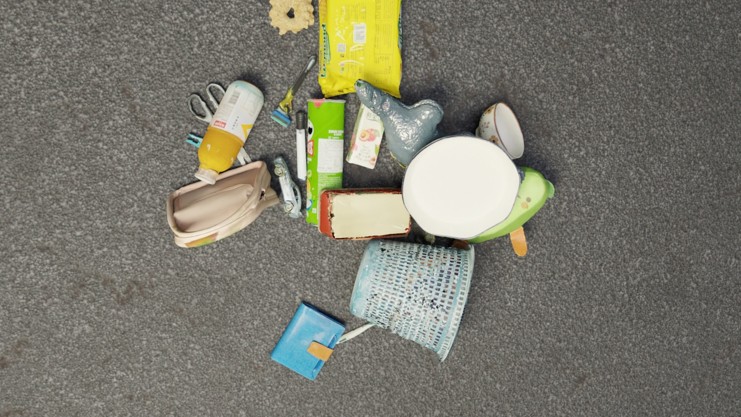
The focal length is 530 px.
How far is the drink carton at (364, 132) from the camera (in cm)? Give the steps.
Edges: (372, 112), (358, 165)
Real size ≈ 10.5 cm
Apparent size = √((372 - 358)² + (165 - 112)²) = 55 px
Distance = focal length × real size / apparent size = 530 × 10.5 / 55 = 101.2 cm
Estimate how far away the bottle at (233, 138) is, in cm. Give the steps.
Edges: (251, 83), (203, 181)
Real size ≈ 19.3 cm
Apparent size = √((251 - 203)² + (181 - 83)²) = 109 px
Distance = focal length × real size / apparent size = 530 × 19.3 / 109 = 93.8 cm
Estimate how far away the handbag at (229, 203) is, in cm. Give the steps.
Edges: (168, 224), (272, 188)
Real size ≈ 18.7 cm
Apparent size = √((272 - 168)² + (224 - 188)²) = 110 px
Distance = focal length × real size / apparent size = 530 × 18.7 / 110 = 90.1 cm
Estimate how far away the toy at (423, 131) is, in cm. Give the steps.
Edges: (357, 96), (520, 124)
Real size ≈ 30.4 cm
Apparent size = √((520 - 357)² + (124 - 96)²) = 165 px
Distance = focal length × real size / apparent size = 530 × 30.4 / 165 = 97.6 cm
